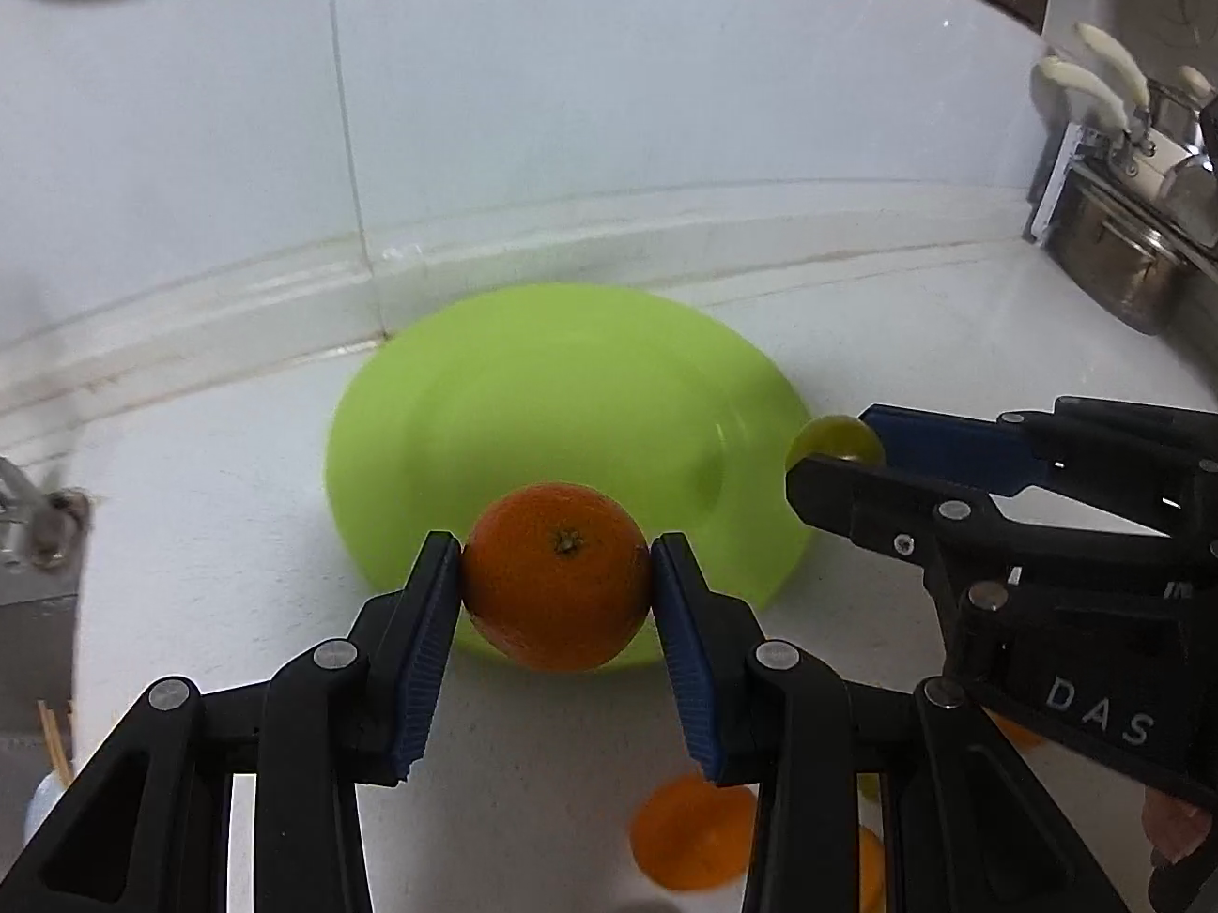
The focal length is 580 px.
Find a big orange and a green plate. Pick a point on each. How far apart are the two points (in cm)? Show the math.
Big orange: pixel (553, 557), depth ~ 10.0 cm
Green plate: pixel (621, 392), depth ~ 28.7 cm
Difference in the image plane ~ 4.6 cm
Depth difference = 28.7 - 10.0 = 18.7 cm
Total distance = sqrt(difference in the image plane**2 + depth difference**2) = sqrt(4.6**2 + 18.7**2) = 19.3 cm
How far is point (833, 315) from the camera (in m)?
0.356
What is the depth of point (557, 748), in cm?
17.0
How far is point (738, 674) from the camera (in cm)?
7.4
